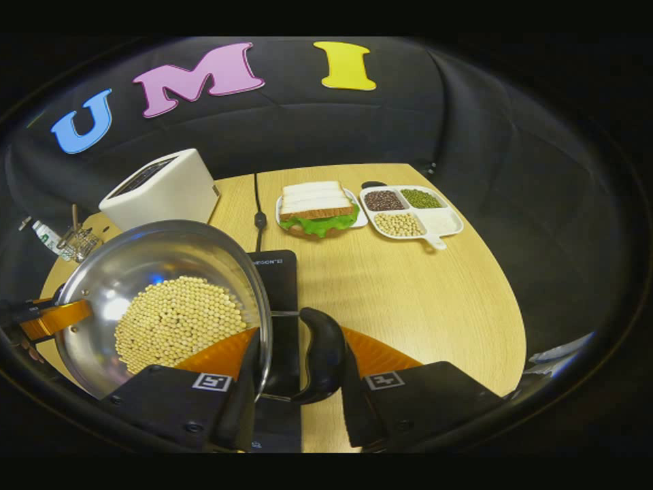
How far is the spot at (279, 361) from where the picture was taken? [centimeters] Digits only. 14.1
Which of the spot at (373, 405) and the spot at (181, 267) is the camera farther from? spot at (181, 267)
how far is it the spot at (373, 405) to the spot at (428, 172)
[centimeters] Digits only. 79.2
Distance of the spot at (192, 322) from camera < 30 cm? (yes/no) yes
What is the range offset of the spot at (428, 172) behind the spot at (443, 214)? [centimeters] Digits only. 32.3
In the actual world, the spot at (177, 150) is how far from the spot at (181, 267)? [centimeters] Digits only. 50.2
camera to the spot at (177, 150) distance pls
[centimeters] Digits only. 41.1
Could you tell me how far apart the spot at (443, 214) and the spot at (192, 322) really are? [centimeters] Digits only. 40.4
